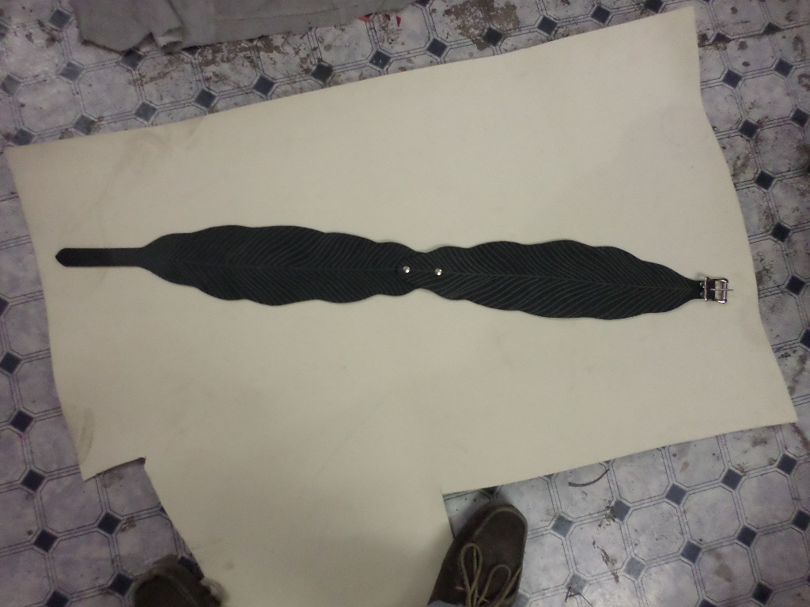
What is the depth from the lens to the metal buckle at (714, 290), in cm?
102.0
